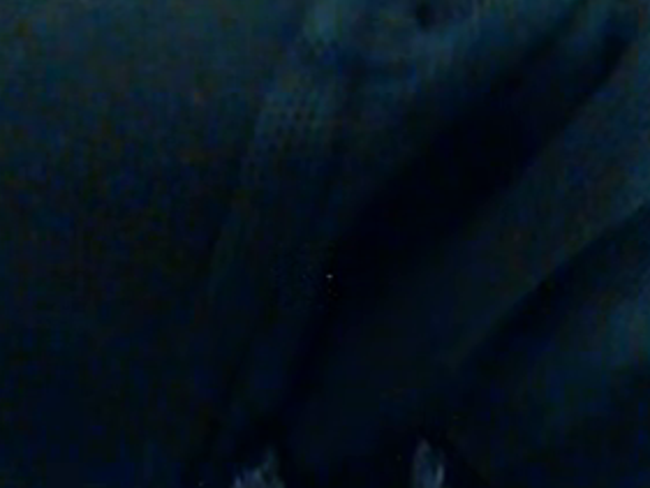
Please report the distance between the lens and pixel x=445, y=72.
The depth is 9.0cm.
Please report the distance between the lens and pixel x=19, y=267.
The depth is 9.5cm.
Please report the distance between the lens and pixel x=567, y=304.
The depth is 9.2cm.
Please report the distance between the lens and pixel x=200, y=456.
The depth is 9.2cm.
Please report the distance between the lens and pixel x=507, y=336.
The depth is 9.3cm.
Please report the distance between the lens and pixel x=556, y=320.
The depth is 9.2cm.
